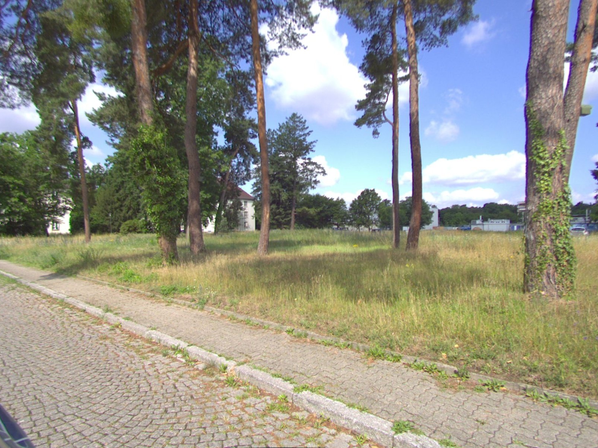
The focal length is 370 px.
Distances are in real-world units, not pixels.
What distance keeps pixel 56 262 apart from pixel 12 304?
25.1ft

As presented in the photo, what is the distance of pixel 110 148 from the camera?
18.6 metres

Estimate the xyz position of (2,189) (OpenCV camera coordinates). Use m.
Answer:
(-43.14, -4.90, 52.73)

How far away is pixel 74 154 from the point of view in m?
37.8

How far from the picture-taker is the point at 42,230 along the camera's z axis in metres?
57.0

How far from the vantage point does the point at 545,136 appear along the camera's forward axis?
212 inches

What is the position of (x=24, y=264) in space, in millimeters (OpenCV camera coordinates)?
(-12860, 1864, 16989)

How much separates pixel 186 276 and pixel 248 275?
1.51m

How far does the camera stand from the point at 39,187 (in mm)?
57652

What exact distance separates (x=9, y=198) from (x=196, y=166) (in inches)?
2044

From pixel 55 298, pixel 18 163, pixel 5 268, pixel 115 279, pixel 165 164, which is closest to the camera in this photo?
pixel 55 298

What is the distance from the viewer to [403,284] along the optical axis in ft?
23.9

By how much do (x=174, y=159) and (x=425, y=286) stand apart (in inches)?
331

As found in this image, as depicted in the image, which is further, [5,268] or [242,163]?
[242,163]

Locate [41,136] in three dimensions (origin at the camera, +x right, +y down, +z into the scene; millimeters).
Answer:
(-22297, -7360, 31519)

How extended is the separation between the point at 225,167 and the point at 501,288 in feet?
147

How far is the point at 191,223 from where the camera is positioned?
60.0ft

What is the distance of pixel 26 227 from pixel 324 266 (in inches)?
2332

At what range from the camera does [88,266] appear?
13795 mm

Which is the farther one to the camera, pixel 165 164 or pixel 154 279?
pixel 165 164

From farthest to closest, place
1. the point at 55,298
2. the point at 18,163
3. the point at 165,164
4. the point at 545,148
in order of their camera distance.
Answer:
the point at 18,163 → the point at 165,164 → the point at 55,298 → the point at 545,148

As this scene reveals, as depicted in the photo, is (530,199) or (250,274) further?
(250,274)

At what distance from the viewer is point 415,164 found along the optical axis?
671 inches
